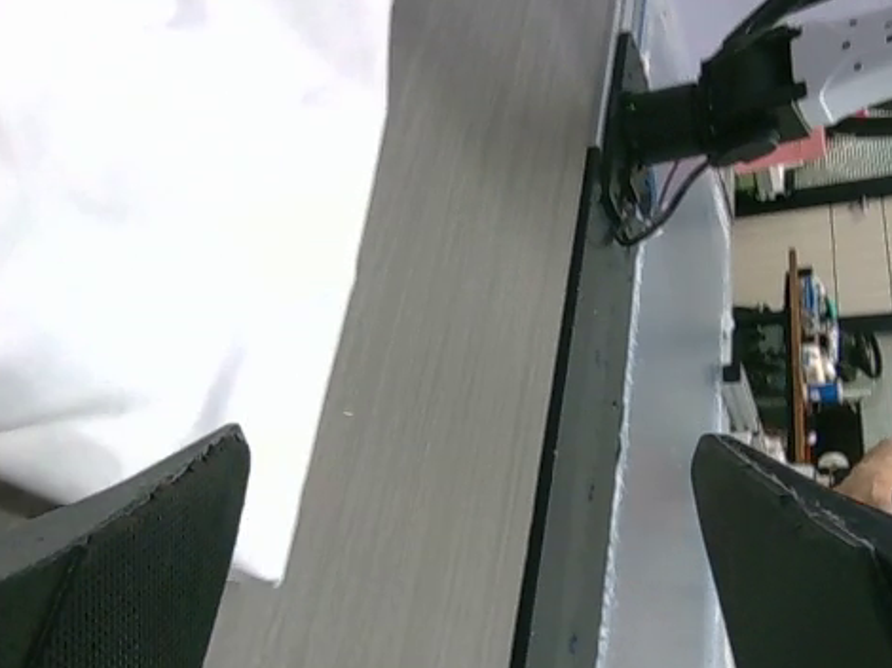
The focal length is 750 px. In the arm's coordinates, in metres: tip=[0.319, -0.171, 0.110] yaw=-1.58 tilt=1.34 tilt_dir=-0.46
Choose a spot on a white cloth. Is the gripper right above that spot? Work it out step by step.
White cloth: pixel (135, 86)
Where the gripper would land: (141, 461)
Gap right in the image ≈ -0.036 m
Gap up in the image ≈ 0.080 m
Image right, in the arm's axes = (cos(yaw), sin(yaw)) = (cos(-1.58), sin(-1.58)) = (-0.009, -1.000)
Image up, in the arm's axes = (-sin(yaw), cos(yaw)) = (1.000, -0.009)
Move = gap right × image right + gap up × image up = -0.036 × (-0.009, -1.000) + 0.080 × (1.000, -0.009) = (0.080, 0.035) m
Target = tip + move = (0.319, -0.171) + (0.080, 0.035) = (0.399, -0.136) m
Length of the move = √(0.080² + 0.035²) = 0.087 m
Lined up (within 0.02 m)? 0.087 ≥ 0.02, so no
